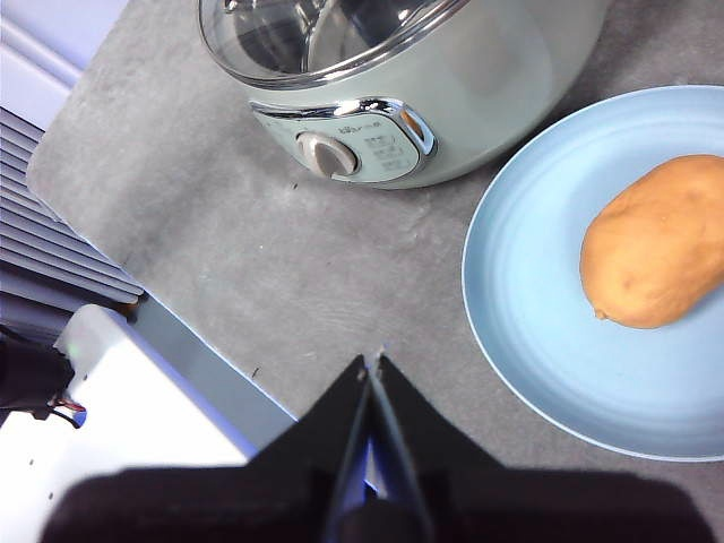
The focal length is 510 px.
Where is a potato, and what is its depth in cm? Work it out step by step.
Pixel: (652, 251)
Endpoints: (652, 170), (652, 327)
Apparent size = 327 − 170 = 157 px
True size ≈ 7.6 cm
Depth = focal length × true size ÷ apparent size = 510 × 7.6 ÷ 157 = 24.7 cm
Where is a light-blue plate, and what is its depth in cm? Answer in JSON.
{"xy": [639, 393], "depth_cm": 26.3}
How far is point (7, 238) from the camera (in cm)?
127.5
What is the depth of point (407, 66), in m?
0.26
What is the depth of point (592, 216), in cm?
30.6
